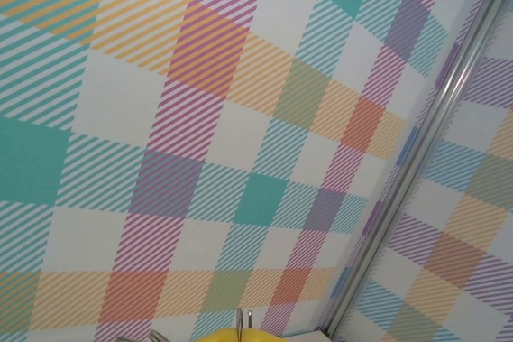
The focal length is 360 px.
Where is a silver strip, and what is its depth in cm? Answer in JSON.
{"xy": [490, 13], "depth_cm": 69.5}
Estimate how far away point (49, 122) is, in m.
0.362
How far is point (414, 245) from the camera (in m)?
0.786
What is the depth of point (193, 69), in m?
0.425
